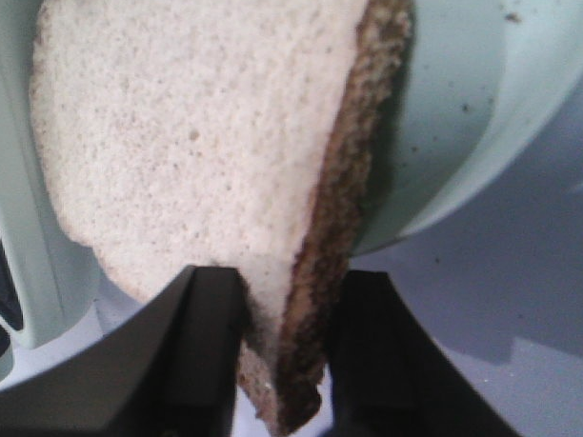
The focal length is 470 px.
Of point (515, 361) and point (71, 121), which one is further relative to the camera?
point (71, 121)

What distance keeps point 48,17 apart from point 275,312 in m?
0.14

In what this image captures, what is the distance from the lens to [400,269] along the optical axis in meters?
0.14

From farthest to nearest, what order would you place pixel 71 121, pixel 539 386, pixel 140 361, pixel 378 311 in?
pixel 71 121, pixel 539 386, pixel 378 311, pixel 140 361

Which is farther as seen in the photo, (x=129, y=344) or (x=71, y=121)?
(x=71, y=121)

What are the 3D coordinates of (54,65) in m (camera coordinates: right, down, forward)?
(-0.084, -0.054, 0.163)

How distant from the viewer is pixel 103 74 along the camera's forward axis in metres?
0.15

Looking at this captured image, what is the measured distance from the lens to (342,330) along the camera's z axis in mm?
92

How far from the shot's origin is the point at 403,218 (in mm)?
120

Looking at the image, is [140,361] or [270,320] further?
[270,320]

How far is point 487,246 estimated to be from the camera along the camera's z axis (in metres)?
0.12

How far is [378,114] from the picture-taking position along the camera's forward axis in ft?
0.38

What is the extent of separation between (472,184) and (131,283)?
0.11 meters

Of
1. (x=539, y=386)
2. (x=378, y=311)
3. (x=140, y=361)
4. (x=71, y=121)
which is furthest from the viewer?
(x=71, y=121)

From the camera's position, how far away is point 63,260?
208 mm

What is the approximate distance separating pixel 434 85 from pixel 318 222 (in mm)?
41

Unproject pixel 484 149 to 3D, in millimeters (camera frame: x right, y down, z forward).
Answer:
(42, -15, 102)

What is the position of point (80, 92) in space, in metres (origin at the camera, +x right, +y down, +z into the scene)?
(-0.072, -0.043, 0.158)

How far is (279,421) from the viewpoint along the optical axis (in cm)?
11.2

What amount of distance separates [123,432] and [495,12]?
0.10 meters

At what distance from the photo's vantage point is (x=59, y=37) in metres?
0.16

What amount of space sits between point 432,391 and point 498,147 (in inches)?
2.08

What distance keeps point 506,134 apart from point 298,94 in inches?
1.74
